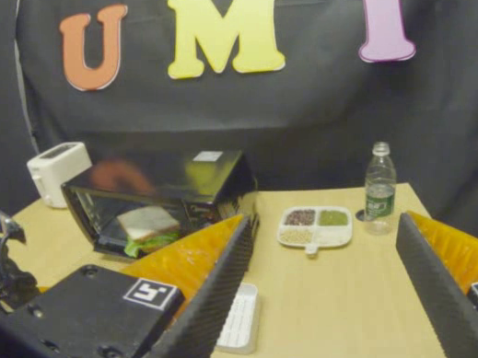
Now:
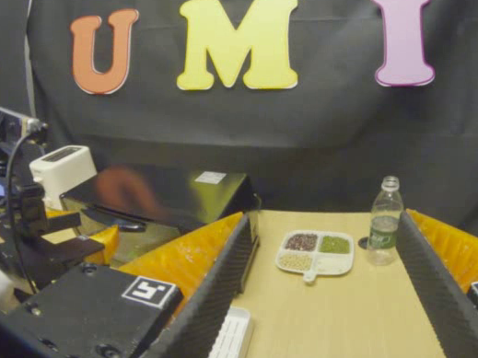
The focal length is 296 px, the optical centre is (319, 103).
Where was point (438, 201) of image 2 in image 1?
[430, 173]
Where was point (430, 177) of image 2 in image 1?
[420, 149]
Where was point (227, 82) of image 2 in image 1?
[217, 68]
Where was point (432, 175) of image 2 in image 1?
[421, 147]
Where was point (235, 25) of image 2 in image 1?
[222, 13]
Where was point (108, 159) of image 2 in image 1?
[103, 152]
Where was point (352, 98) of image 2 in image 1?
[338, 76]
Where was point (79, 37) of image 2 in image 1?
[69, 35]
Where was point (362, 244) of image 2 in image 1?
[359, 216]
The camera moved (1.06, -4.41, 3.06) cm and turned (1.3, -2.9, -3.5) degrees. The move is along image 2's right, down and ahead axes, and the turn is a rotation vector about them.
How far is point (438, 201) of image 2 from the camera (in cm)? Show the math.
In image 1: (430, 173)
Lens distortion: too large to triangulate
Depth ≈ 78.7 cm
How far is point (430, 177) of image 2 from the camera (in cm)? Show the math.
In image 1: (420, 149)
Lens distortion: too large to triangulate
Depth ≈ 77.7 cm
